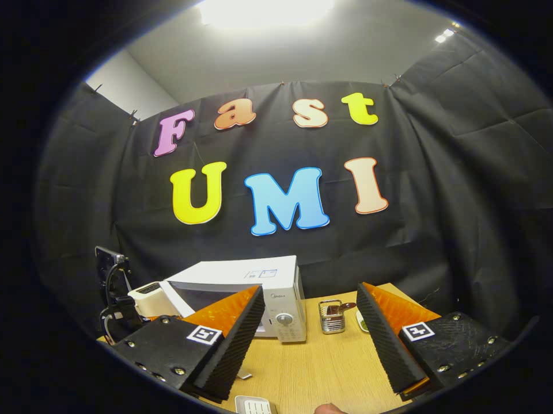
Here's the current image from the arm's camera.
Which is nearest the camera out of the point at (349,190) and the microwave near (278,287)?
The microwave near (278,287)
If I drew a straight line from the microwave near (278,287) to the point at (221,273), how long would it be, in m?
Approx. 0.22 metres
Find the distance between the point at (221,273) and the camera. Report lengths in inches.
Approx. 20 inches
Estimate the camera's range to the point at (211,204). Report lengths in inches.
Approx. 32 inches
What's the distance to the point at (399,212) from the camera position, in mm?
Approx. 708 millimetres
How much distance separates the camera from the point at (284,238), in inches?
Approx. 30 inches
